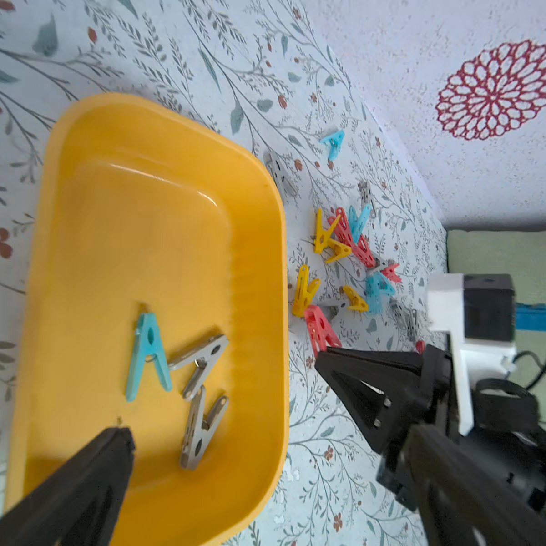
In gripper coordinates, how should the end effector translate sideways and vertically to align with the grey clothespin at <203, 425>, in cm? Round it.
6 centimetres to the left; 12 centimetres down

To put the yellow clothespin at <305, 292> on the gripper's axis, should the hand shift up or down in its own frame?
Down

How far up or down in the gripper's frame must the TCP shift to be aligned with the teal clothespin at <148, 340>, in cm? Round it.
5 centimetres down

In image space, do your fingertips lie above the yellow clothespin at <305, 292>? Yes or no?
No

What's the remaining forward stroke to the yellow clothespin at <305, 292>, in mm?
238 millimetres

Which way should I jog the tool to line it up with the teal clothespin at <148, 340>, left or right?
Left

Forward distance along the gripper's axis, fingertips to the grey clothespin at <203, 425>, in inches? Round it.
4 inches

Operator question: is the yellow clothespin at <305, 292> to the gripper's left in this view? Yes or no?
No

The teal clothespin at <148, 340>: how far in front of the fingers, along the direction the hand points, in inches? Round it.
4 inches

